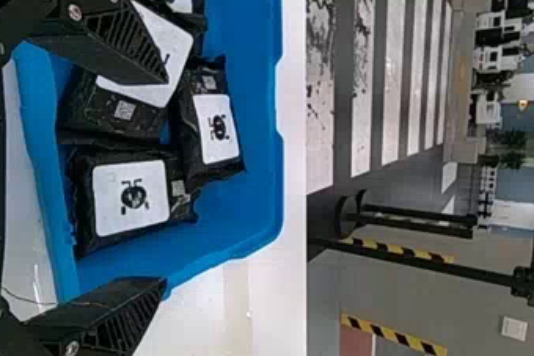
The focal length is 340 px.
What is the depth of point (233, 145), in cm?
36.0
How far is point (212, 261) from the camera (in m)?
0.317
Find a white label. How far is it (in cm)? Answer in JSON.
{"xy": [129, 185], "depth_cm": 28.0}
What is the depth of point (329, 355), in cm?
261.2
